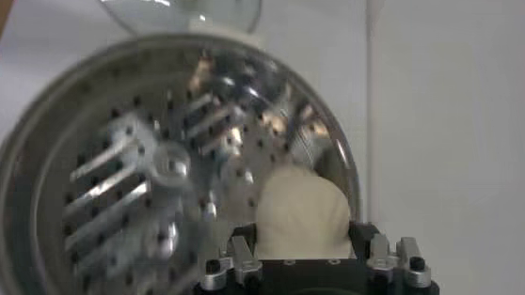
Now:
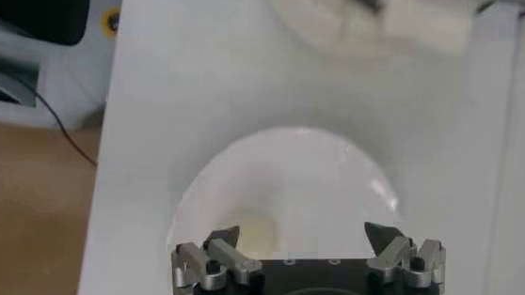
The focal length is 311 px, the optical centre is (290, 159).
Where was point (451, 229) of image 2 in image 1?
out of view
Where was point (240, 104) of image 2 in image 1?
out of view
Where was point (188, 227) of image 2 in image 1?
out of view
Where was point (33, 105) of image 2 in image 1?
out of view
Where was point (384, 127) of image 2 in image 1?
out of view
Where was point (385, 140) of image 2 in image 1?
out of view
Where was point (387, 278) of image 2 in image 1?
on the gripper
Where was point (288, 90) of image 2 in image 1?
out of view
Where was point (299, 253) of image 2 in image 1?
out of view
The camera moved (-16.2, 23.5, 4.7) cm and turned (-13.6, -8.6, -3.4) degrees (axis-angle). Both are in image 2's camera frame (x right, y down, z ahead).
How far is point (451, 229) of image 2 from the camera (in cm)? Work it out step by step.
Match in image 1: out of view, so can't triangulate
Estimated depth ≈ 48.4 cm
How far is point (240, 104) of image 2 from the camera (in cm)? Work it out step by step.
Match in image 1: out of view, so can't triangulate
Estimated depth ≈ 39.6 cm
